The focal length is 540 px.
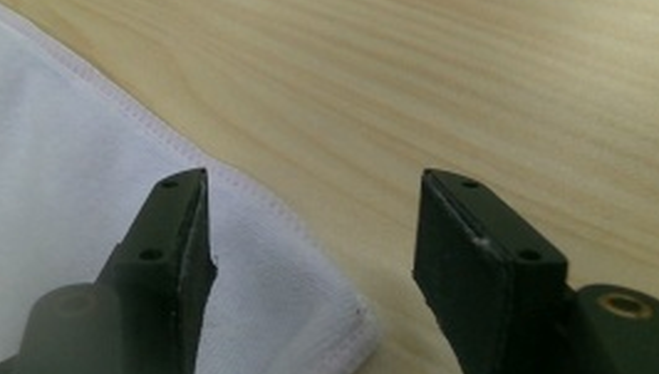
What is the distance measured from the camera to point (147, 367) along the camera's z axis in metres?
0.069

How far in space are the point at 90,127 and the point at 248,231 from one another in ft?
0.200

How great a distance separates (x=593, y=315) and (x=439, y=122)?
9.1cm

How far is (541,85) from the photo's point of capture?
16.1 centimetres

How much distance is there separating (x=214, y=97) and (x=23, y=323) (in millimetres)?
77

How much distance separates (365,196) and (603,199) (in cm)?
6.0

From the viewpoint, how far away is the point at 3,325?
118 mm

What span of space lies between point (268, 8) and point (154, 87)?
1.81 inches

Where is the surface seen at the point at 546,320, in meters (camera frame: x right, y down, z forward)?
(0.028, 0.017, 0.074)

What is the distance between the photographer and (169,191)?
8.6 centimetres

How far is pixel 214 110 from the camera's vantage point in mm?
150

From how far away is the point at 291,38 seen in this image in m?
0.165

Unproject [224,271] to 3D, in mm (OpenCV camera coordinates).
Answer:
(-23, 18, 116)

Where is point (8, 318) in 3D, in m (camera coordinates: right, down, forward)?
(-0.076, 0.031, 0.119)

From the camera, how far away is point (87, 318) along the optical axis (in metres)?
0.059

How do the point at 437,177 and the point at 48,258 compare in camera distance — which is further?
the point at 48,258

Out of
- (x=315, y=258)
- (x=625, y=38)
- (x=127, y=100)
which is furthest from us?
(x=625, y=38)

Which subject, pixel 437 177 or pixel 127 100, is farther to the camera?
pixel 127 100

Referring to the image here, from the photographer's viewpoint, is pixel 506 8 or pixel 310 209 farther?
pixel 506 8

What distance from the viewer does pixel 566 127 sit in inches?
6.08

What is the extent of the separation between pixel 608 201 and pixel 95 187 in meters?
0.131

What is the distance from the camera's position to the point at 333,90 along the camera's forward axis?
15.6 centimetres

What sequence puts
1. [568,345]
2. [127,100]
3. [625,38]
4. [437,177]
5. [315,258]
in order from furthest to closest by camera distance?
[625,38] → [127,100] → [315,258] → [437,177] → [568,345]
